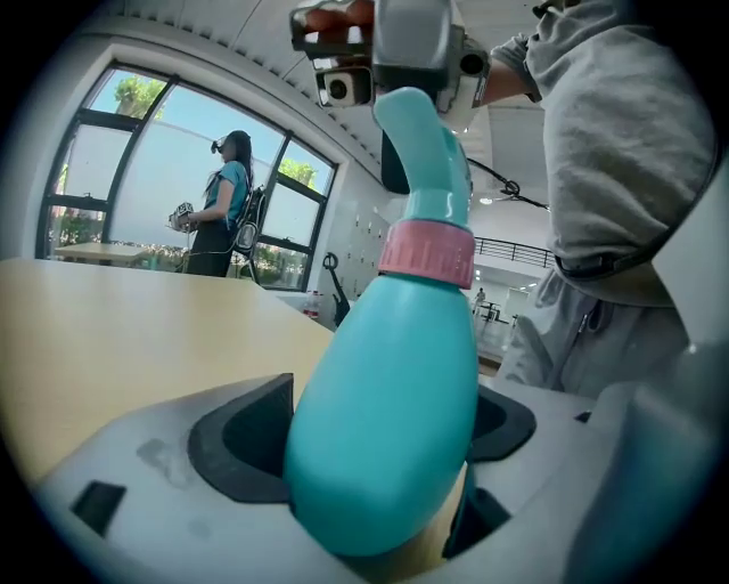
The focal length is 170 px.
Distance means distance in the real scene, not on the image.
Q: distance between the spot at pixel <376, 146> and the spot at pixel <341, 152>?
Roughly 0.58 metres in a straight line.
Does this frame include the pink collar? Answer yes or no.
yes
